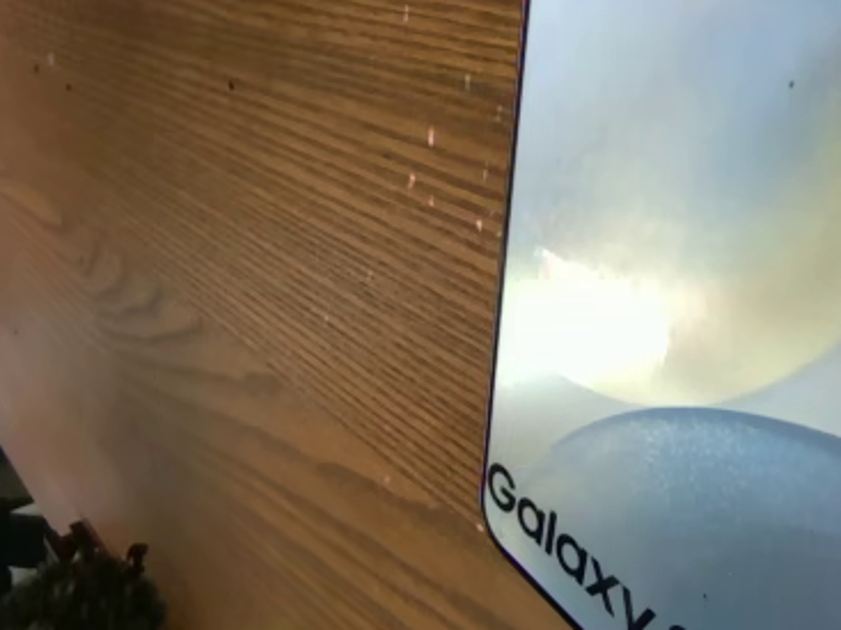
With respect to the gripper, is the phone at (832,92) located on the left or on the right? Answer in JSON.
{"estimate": "right"}
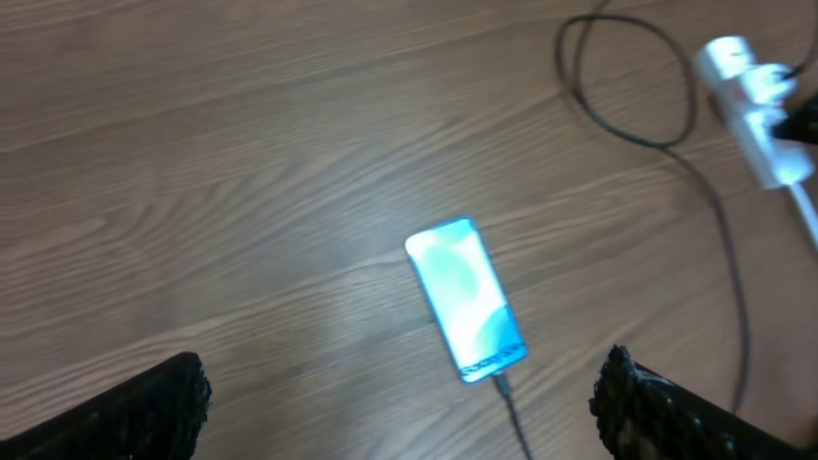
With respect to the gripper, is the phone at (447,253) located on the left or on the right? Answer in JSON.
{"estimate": "right"}
